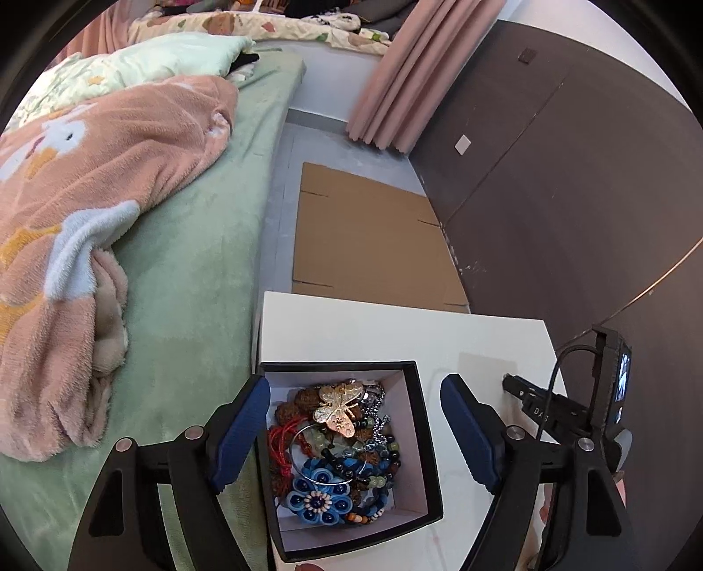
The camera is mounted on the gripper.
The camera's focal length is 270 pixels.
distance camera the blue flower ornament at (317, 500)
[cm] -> 12.7
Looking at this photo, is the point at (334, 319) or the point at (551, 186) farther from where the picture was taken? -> point at (551, 186)
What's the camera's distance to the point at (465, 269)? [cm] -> 105.5
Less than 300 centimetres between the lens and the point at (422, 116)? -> Yes.
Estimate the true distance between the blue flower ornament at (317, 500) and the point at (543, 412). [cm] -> 20.1
